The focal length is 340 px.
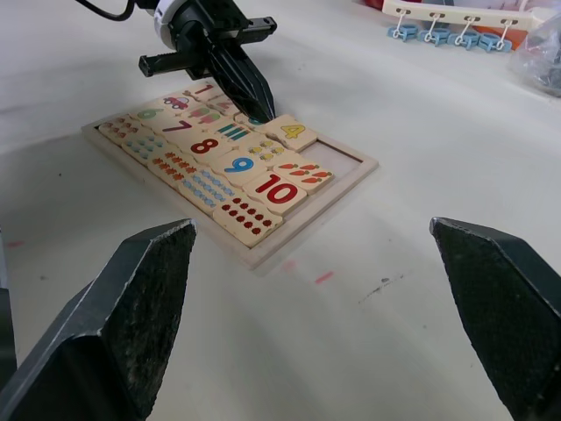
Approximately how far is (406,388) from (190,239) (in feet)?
0.35

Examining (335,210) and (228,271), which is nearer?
(228,271)

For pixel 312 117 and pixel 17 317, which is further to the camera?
pixel 312 117

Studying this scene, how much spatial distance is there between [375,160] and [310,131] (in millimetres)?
58

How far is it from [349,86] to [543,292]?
1.021 feet

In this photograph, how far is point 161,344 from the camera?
0.08 meters

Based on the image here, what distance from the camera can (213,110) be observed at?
0.29m

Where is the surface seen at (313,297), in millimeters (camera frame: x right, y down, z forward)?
(16, 45, 168)

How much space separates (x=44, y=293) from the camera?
167 mm

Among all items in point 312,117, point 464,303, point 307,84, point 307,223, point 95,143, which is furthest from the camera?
point 307,84

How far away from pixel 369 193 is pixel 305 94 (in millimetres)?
147

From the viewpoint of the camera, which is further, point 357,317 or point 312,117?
point 312,117

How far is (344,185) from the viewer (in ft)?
0.75

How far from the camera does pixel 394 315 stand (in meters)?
0.16

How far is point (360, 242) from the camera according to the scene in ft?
0.64

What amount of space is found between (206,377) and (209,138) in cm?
17.6

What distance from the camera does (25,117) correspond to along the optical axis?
0.965 ft

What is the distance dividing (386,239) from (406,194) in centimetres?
4.5

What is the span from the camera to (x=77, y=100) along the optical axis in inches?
12.49

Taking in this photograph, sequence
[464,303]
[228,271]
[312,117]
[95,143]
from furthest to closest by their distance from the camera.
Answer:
[312,117]
[95,143]
[228,271]
[464,303]

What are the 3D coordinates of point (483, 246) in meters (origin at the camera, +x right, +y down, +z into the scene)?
(0.047, 0.009, 0.077)

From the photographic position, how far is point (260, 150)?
252 millimetres

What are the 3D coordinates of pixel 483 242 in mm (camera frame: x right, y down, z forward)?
(46, 8, 77)
